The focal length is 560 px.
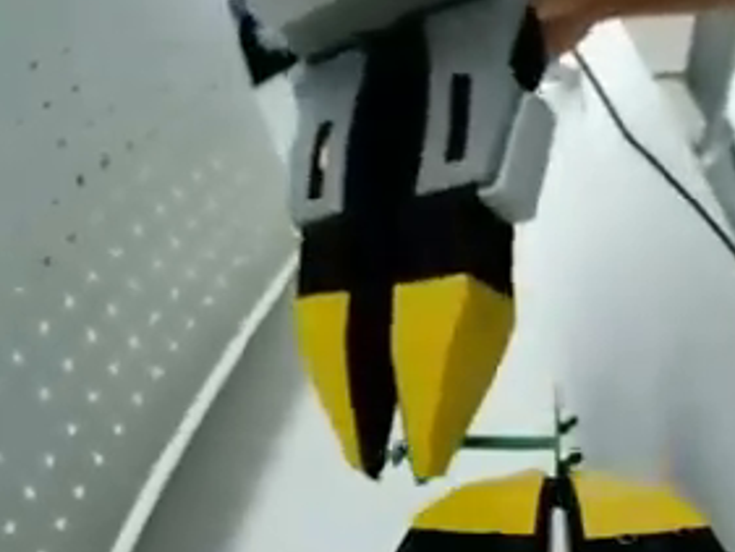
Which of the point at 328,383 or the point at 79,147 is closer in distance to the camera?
the point at 328,383

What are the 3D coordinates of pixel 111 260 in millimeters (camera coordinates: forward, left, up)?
(339, 171, 5)

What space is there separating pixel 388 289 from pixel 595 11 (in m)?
0.144

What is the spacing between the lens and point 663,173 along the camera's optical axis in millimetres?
400

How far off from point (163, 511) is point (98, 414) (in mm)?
71

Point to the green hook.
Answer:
(521, 440)

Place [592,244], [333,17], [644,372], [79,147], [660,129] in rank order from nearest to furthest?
1. [333,17]
2. [644,372]
3. [79,147]
4. [592,244]
5. [660,129]

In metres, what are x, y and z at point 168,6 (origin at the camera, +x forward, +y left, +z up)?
(0.390, 0.173, 0.200)

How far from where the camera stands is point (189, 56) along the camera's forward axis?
1.362 ft

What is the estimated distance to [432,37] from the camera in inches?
5.91

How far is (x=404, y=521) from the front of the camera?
0.828 feet

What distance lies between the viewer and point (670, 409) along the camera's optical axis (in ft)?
0.767

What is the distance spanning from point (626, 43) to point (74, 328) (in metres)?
0.870

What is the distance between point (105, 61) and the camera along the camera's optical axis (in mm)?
337

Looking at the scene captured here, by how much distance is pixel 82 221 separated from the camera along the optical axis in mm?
320

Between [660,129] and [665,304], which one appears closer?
[665,304]

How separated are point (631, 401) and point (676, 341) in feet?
0.158

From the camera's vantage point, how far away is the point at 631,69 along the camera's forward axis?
0.660 m
